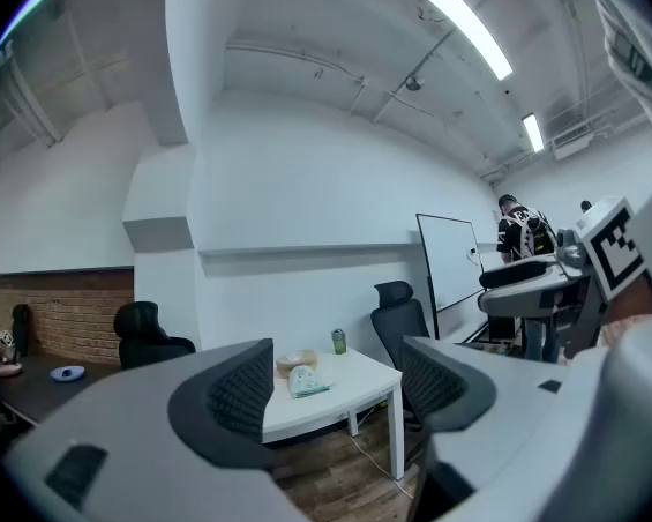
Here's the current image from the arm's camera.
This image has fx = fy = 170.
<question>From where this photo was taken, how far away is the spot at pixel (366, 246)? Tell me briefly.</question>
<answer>Approximately 142 centimetres.</answer>
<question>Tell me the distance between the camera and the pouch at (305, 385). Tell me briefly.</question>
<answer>Close to 65 centimetres.</answer>
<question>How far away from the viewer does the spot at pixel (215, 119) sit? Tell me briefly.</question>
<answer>Around 105 centimetres.</answer>
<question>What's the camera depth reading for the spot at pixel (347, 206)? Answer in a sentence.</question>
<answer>It's roughly 133 centimetres from the lens.</answer>
